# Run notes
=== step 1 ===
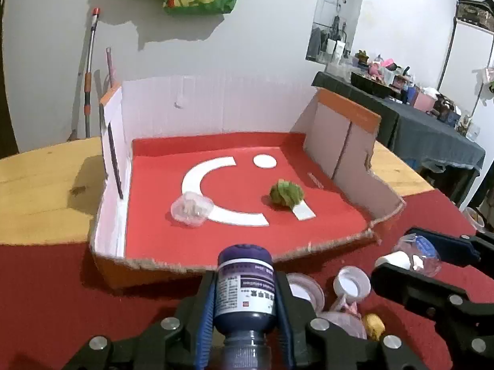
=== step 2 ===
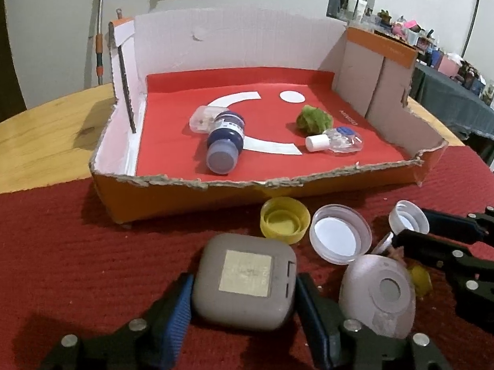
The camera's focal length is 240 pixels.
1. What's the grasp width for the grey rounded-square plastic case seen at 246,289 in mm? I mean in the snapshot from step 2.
That'd be about 46 millimeters.
